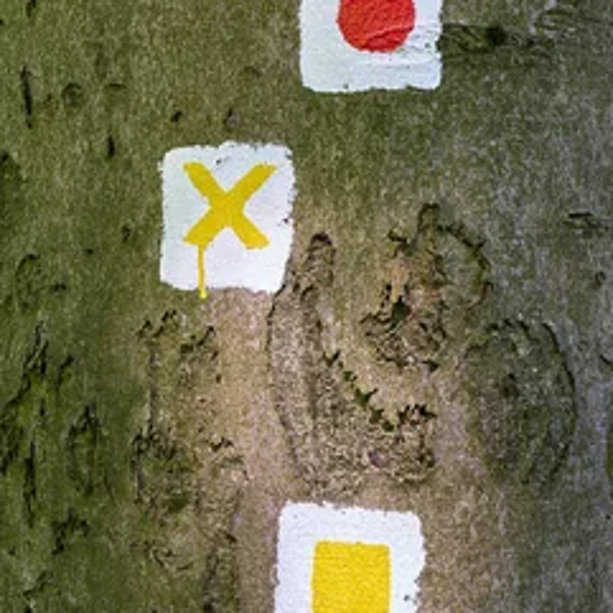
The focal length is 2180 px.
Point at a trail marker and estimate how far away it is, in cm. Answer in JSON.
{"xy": [227, 217], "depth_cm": 154.7}
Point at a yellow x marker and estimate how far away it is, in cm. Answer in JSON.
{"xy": [225, 212], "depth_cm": 154.8}
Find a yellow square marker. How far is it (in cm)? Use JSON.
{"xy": [349, 588], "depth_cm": 150.4}
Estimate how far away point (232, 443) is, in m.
1.523
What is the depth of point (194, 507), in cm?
152.9
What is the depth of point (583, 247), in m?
1.540
